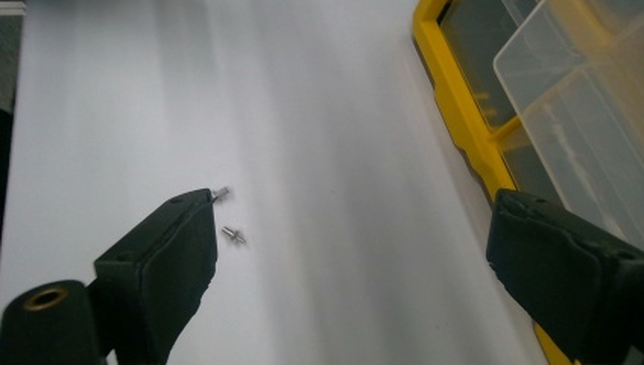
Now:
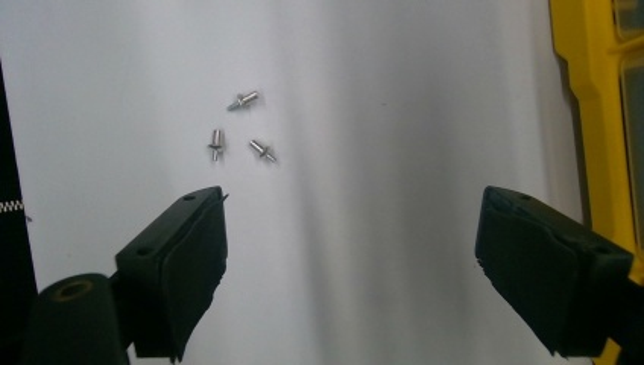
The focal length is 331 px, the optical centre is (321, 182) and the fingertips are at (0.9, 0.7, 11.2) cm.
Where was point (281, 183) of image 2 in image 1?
[251, 260]
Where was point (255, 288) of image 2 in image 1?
out of view
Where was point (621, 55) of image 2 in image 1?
[497, 142]
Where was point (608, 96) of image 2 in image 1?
[498, 170]
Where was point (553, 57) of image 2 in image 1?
[456, 151]
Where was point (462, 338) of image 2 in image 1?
out of view
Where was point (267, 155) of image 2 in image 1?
[237, 238]
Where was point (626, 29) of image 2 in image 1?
[493, 126]
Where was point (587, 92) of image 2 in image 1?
[483, 168]
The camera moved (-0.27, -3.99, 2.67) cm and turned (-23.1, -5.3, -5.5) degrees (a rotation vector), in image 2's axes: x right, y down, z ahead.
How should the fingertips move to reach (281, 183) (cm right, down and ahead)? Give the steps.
In image 1: (251, 260)
Lens distortion: small
Without the rotation = (251, 260) rotated by (23.1, 5.3, 5.5) degrees = (283, 119)
Disparity in y = 119 - 183 = -64 px
Pixels from centre = 119 - 182 = -63 px
Depth = (focal length * move down - pixels from centre * move ahead) / disparity = (331 * (-3.99) - (-63) * 2.67) / (-64) = (-1320.69 - (-168.21)) / (-64) = -1152.48 / (-64) = 18.0 cm
Right of the camera = (x - centre x) * depth / focal length = (281 - 321) * 18.0 / 331 = -2.2 cm
Down from the camera = (y - centre y) * depth / focal length = (183 - 182) * 18.0 / 331 = 0.1 cm
From the fingertips = (right, down, depth) - fingertips = (-2.2, 0.1, 18.0) - (0.9, 0.7, 11.2) = (-3.1, -0.6, 6.8) cm
If I closed now, would that point be between the fingertips? no
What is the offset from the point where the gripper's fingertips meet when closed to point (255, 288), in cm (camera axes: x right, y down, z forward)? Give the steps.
In image 1: out of view, so can't triangulate
Depth by eye ~ 18.8 cm
Right of the camera = (x - centre x) * depth / focal length = (255 - 321) * 18.8 / 331 = -3.7 cm
Down from the camera = (y - centre y) * depth / focal length = (288 - 182) * 18.8 / 331 = 6.0 cm
From the fingertips = (right, down, depth) - fingertips = (-3.7, 6.0, 18.8) - (0.9, 0.7, 11.2) = (-4.6, 5.3, 7.6) cm
If I closed now, would that point be between the fingertips? no
